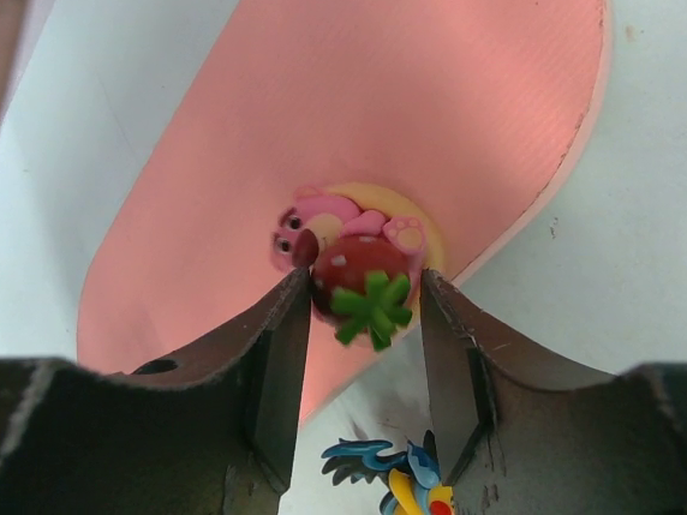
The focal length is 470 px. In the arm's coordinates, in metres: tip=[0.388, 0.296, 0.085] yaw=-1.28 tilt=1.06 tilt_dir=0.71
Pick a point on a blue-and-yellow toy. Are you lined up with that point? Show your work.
Blue-and-yellow toy: at (410, 475)
Spot straight below the gripper: (365, 283)
Offset right in the picture ≈ -0.008 m (as if seen from straight overhead; perspective puts the point's pixel right of the landing spot)
Offset up in the picture ≈ -0.079 m
Picture right, in the arm's axes = (cos(yaw), sin(yaw)) = (cos(-1.28), sin(-1.28)) = (0.287, -0.958)
Picture up, in the arm's axes = (-sin(yaw), cos(yaw)) = (0.958, 0.287)
Move = offset right × picture right + offset up × picture up = -0.008 × (0.287, -0.958) + (-0.079) × (0.958, 0.287) = (-0.078, -0.015) m
New position = tip + move = (0.388, 0.296) + (-0.078, -0.015) = (0.310, 0.281) m
Distance to move = √((-0.078)² + (-0.015)²) = 0.079 m
Lined up (within 0.02 m)? 0.079 ≥ 0.02, so no
